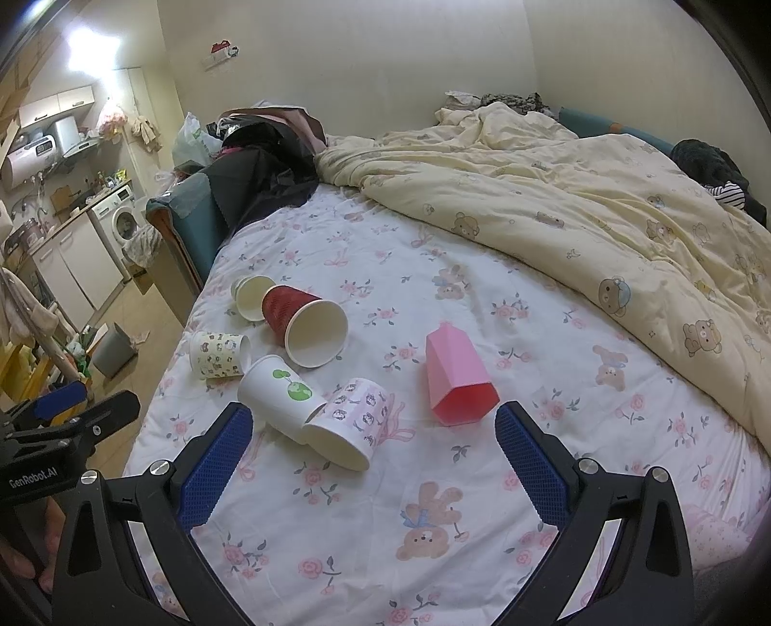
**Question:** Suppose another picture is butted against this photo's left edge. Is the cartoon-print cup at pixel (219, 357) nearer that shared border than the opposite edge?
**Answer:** yes

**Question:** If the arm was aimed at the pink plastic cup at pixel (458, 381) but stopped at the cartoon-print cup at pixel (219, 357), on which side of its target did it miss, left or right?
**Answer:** left

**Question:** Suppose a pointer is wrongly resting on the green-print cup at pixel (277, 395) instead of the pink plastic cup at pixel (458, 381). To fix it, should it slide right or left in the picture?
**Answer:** right

